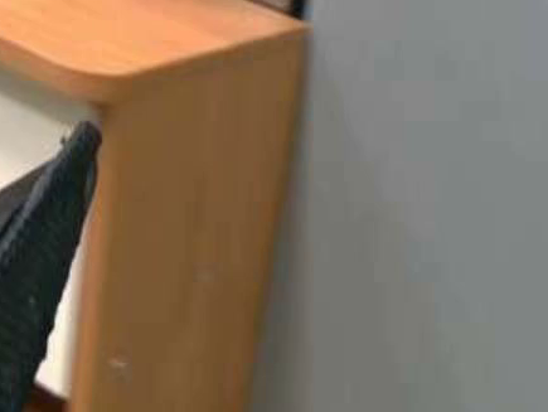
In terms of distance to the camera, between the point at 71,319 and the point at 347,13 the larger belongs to the point at 347,13.
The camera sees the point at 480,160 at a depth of 0.572 m.
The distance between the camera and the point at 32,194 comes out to 0.103 m.
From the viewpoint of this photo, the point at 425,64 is 0.569 m away.
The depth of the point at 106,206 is 0.341 m.
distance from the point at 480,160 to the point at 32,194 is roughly 0.526 m
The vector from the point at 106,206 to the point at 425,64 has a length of 0.341 m.
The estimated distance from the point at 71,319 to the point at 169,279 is 0.082 m.
